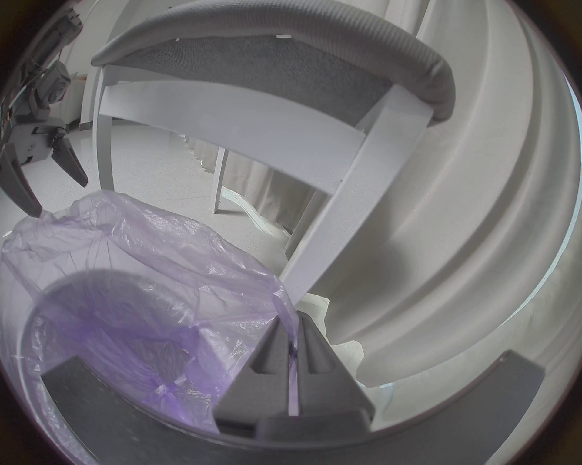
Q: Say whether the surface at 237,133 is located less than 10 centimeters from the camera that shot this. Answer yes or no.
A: yes
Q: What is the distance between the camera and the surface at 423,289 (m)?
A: Around 0.192 meters.
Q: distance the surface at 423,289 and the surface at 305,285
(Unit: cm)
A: I get 21.3 centimeters.
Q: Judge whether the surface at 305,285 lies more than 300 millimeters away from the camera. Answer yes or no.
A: no
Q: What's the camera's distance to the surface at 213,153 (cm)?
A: Depth: 76.7 centimeters.
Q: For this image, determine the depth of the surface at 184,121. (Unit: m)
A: About 0.074 meters from the camera.
